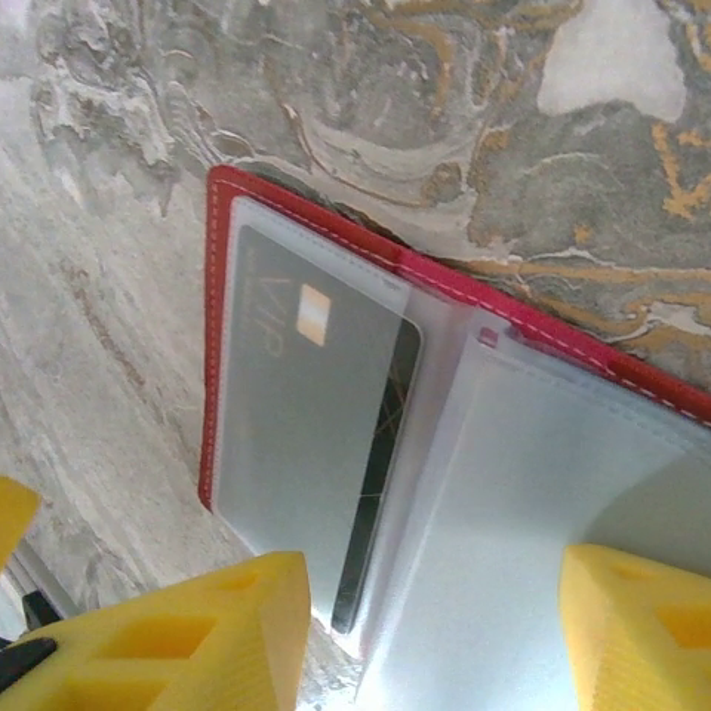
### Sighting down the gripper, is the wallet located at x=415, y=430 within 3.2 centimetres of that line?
yes

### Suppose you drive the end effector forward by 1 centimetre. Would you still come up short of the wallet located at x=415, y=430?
yes

